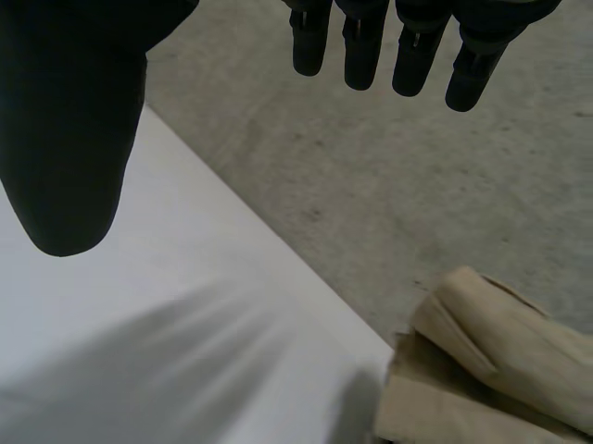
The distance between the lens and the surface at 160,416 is 196 mm.
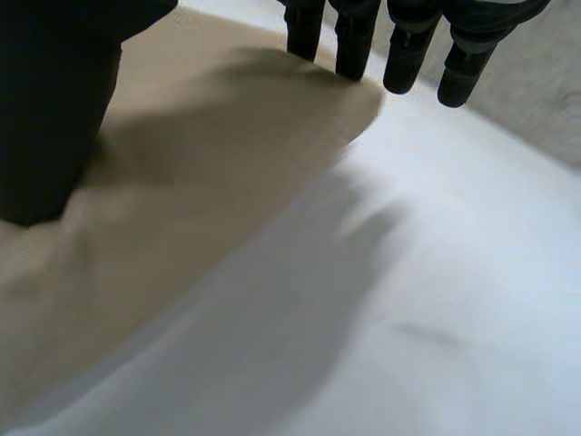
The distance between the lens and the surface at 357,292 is 164 mm.
